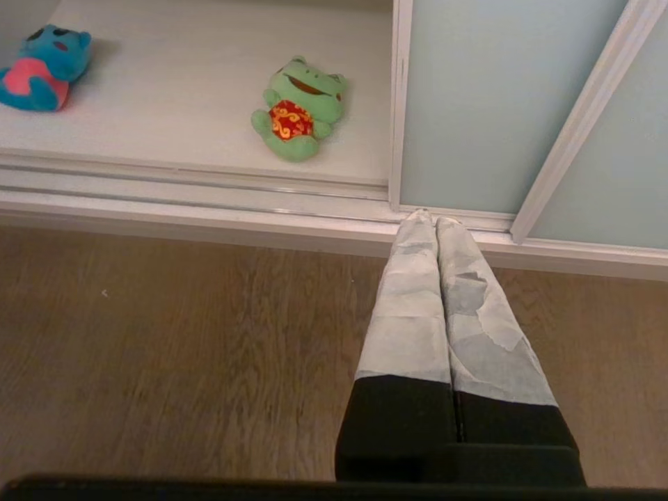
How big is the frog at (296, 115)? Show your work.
Actual span ≈ 15.7 cm
Edge pixels: (277, 154), (319, 70)
Span in the image = √((319 - 277)² + (154 - 70)²) = 94 px
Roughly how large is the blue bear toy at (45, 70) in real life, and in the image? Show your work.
Actual span ≈ 17.1 cm
Edge pixels: (12, 106), (82, 32)
Span in the image = √((82 - 12)² + (106 - 32)²) = 102 px
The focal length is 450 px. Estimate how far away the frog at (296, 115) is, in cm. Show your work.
Distance from the camera = focal length · actual span / span in the image = 450 · 15.7 / 94 = 75.2 cm
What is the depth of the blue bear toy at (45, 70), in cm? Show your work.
Distance from the camera = focal length · actual span / span in the image = 450 · 17.1 / 102 = 75.4 cm
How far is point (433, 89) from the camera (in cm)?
50.0
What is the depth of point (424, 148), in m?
0.59
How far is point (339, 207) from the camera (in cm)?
72.4
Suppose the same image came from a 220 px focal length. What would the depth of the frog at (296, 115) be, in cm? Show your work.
Distance from the camera = focal length · actual span / span in the image = 220 · 15.7 / 94 = 36.7 cm
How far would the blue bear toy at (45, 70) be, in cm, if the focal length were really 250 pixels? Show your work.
Distance from the camera = focal length · actual span / span in the image = 250 · 17.1 / 102 = 41.9 cm
